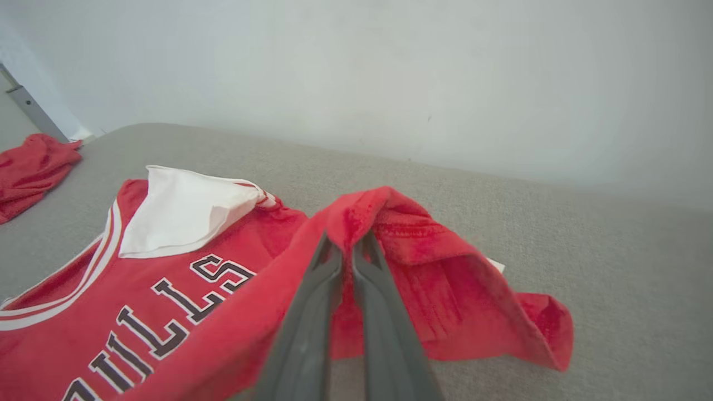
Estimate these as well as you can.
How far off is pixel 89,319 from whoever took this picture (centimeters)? 20.7 cm.
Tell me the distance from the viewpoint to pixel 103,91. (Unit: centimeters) 72.7 cm.
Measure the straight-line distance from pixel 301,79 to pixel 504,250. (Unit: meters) 0.453 m.
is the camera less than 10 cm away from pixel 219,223 No.
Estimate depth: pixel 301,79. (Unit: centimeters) 50.0 cm.
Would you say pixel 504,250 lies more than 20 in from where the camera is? No.
